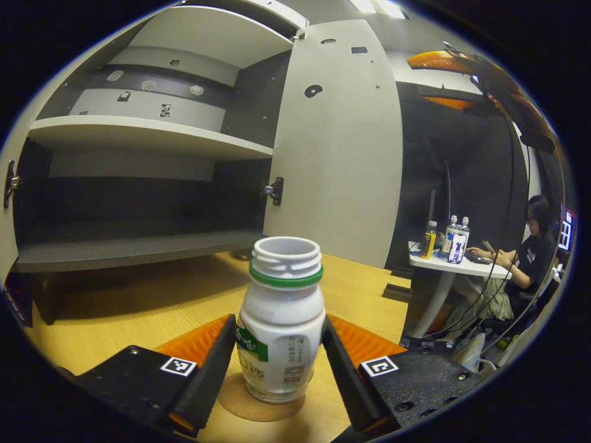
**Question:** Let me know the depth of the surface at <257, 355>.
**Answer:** 9.0 centimeters, roughly.

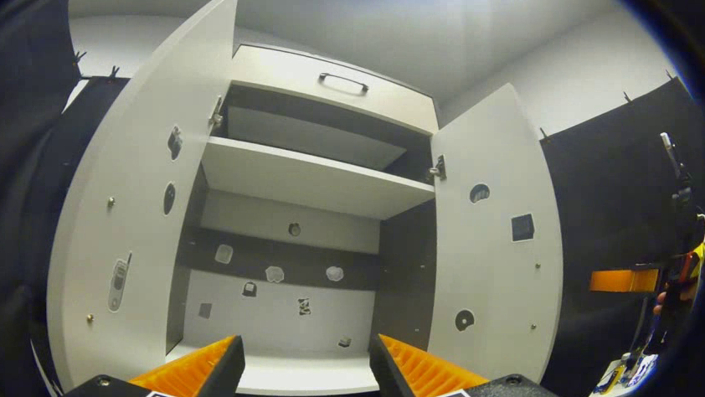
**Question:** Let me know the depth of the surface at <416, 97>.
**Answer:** 66.6 centimeters, roughly.

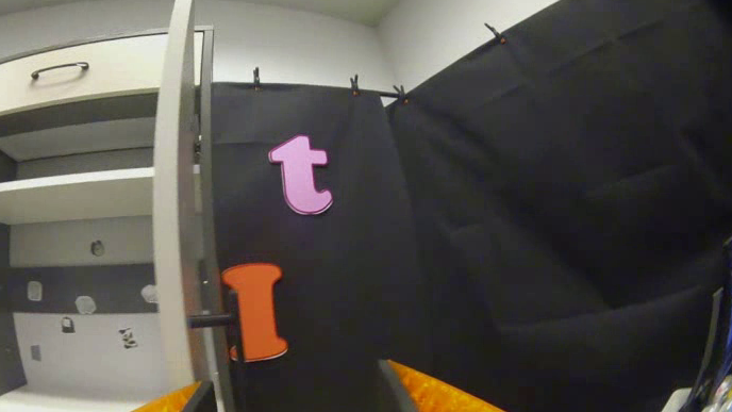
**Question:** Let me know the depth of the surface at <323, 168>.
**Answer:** 110.5 centimeters, roughly.

